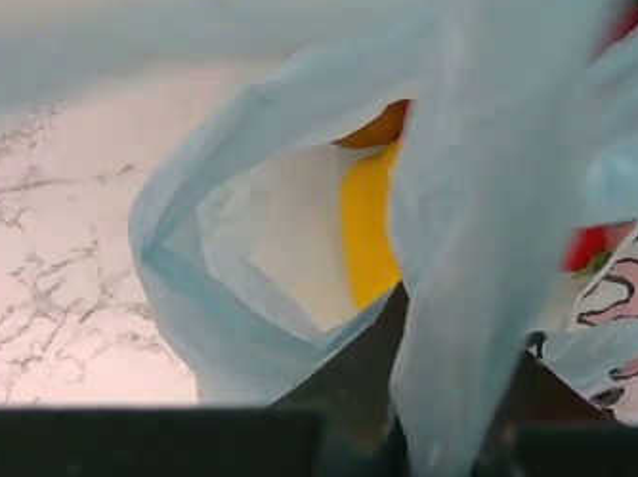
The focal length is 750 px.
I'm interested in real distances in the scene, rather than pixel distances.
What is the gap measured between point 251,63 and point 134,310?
0.453 feet

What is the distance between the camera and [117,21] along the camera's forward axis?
372 millimetres

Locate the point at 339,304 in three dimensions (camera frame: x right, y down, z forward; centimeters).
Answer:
(1.0, 3.1, 36.9)

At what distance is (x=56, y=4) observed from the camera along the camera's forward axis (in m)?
0.379

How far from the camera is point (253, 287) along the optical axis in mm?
373

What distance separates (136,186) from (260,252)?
7.0cm

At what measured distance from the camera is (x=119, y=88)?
1.243 ft

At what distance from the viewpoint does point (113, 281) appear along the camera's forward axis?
1.312ft

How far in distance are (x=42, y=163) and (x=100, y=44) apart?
0.067 m

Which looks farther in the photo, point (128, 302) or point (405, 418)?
point (128, 302)

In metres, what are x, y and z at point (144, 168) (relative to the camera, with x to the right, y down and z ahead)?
(-0.084, -0.035, 0.383)

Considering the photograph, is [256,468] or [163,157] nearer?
[256,468]

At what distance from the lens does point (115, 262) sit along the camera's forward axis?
39.7 centimetres

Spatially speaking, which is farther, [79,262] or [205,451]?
[79,262]

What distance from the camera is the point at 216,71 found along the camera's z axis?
0.364m

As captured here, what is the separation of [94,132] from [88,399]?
0.138 meters

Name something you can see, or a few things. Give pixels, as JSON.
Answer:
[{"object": "bunched handle strip", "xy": [472, 197]}, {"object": "yellow fruit", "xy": [367, 226]}]

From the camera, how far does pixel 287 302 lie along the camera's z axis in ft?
1.227
